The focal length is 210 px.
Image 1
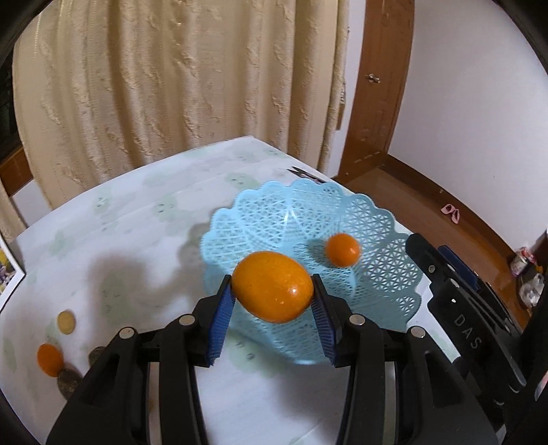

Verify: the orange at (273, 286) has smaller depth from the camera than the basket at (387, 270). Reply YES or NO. YES
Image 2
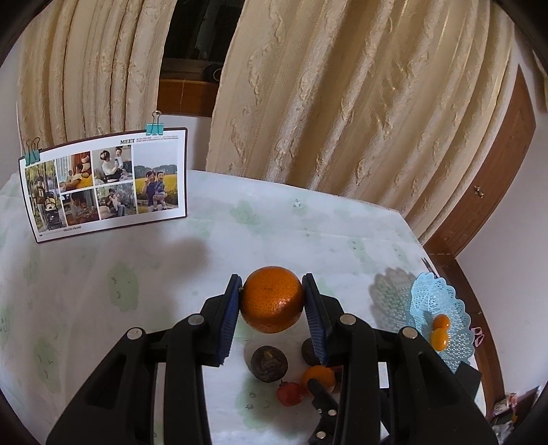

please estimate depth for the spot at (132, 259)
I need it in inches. The depth is 10.1 in.
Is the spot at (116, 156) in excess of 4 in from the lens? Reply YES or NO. YES
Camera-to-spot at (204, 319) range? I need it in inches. It's about 3.0 in away.
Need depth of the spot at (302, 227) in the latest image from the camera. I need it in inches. About 16.3 in from the camera.
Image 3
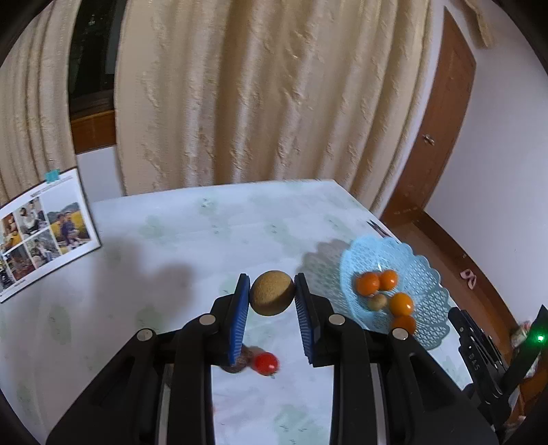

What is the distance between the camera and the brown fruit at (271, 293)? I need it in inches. 4.6 in from the camera.
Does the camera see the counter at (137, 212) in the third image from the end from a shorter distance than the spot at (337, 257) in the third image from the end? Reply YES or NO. NO
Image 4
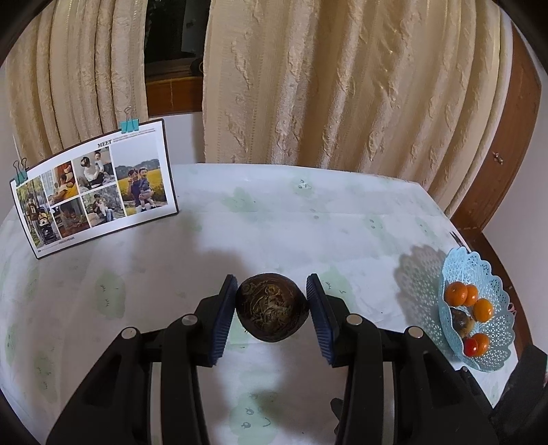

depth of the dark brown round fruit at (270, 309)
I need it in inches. The depth is 4.0 in.
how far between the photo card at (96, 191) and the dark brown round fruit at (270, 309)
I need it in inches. Close to 12.1 in.
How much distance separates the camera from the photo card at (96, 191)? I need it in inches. It's about 9.1 in away.
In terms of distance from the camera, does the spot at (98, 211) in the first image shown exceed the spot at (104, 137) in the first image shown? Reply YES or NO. NO
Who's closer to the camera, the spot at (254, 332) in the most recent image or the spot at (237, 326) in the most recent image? It looks like the spot at (254, 332) in the most recent image is nearer.
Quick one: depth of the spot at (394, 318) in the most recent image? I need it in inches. I'd say 8.9 in.
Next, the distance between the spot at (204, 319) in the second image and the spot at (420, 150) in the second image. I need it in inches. ~36.1 in
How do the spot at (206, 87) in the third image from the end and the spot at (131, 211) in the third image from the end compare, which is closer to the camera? The spot at (131, 211) in the third image from the end is closest.
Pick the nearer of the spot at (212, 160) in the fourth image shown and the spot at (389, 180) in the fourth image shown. The spot at (389, 180) in the fourth image shown is closer to the camera.
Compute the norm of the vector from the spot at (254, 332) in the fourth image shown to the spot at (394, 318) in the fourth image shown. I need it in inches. Looks like 8.7 in.
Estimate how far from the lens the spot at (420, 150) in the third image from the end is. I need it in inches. 25.8 in, roughly.
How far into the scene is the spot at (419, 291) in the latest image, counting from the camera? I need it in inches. Approximately 10.2 in.
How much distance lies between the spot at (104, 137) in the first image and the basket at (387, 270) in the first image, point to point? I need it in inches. That's roughly 30.2 in.
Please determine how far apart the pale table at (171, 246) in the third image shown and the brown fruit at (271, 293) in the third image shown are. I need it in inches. Around 10.7 in, point to point.
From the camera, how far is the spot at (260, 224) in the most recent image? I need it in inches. Roughly 12.6 in.
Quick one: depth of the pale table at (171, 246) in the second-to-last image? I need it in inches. Roughly 13.0 in from the viewpoint.
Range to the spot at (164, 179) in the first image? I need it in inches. The camera is 14.5 in from the spot at (164, 179) in the first image.
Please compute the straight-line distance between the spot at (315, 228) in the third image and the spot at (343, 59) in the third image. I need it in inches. Approximately 25.7 in.
